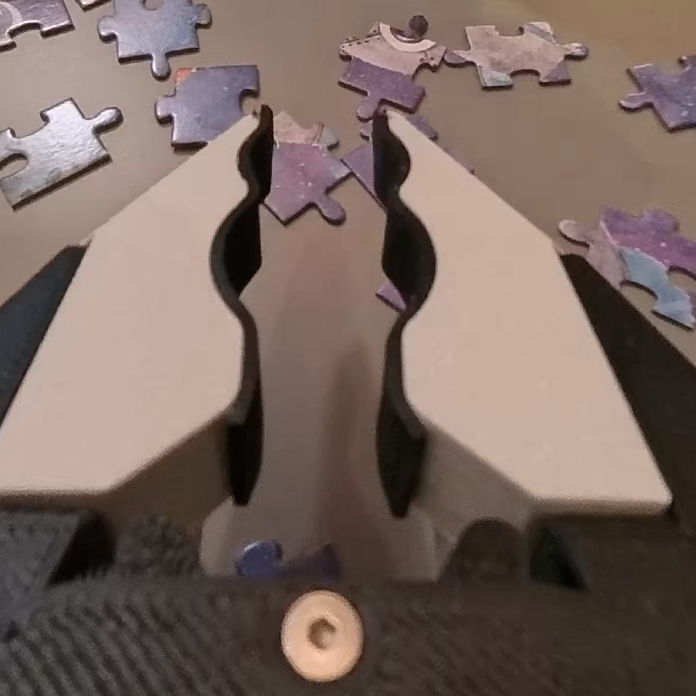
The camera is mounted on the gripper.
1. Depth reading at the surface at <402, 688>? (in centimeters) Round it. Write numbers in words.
Six centimetres.
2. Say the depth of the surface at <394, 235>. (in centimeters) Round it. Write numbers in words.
Eleven centimetres.
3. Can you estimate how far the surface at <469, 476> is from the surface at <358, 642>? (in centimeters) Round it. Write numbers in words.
Two centimetres.
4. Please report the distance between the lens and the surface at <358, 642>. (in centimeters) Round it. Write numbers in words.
Six centimetres.
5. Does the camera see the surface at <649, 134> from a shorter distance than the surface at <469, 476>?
No.
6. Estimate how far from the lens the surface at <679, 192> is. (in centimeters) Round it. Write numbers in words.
Twenty centimetres.
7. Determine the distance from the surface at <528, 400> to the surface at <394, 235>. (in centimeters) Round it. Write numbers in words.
Four centimetres.
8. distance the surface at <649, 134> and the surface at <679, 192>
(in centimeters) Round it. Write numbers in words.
Two centimetres.
